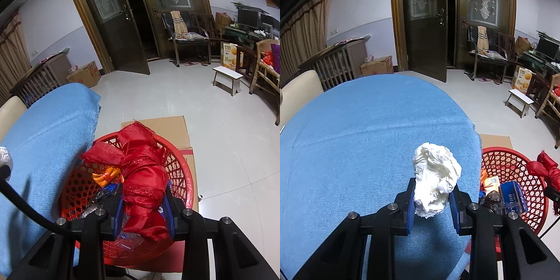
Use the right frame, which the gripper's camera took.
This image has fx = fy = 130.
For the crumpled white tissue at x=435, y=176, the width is 3.6 centimetres.
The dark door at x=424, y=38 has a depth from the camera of 149.8 centimetres.
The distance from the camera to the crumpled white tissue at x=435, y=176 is 10.7 centimetres.
